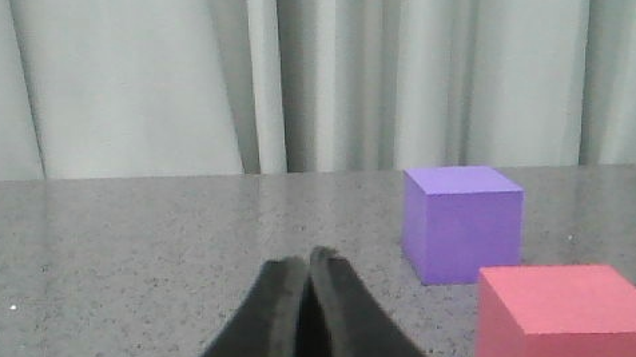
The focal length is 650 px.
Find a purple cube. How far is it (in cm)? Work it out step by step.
Location: (461, 209)
Endpoints: (461, 168), (464, 283)
Size in the image = √((464 − 461)² + (283 − 168)²) = 115 px
Actual size ≈ 7.8 cm
Depth = focal length × actual size / size in the image = 650 × 7.8 / 115 = 44.1 cm
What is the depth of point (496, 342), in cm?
27.5
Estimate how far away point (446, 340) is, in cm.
34.7
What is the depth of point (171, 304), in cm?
39.2
